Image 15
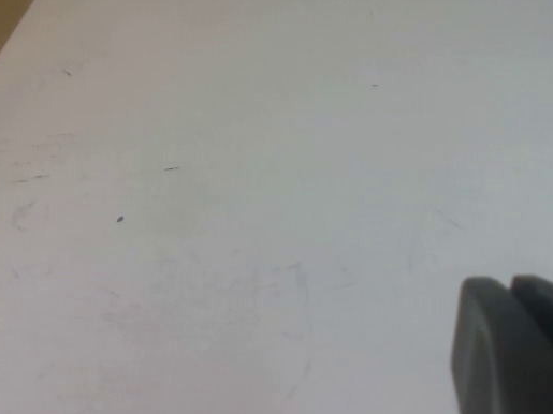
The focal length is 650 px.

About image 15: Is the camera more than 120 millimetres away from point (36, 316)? yep
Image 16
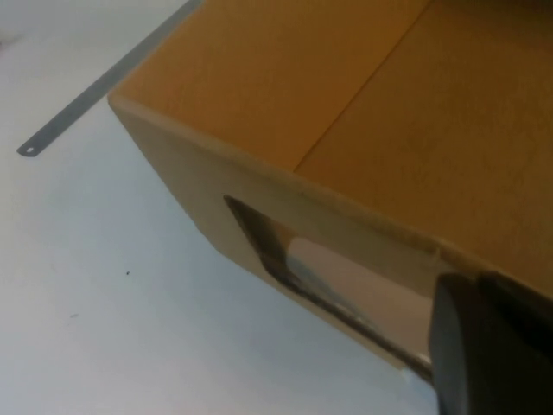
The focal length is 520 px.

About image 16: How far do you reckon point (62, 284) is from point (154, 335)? 102 millimetres
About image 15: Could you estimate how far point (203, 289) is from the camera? 304 millimetres
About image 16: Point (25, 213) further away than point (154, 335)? yep
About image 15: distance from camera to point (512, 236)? 314 millimetres
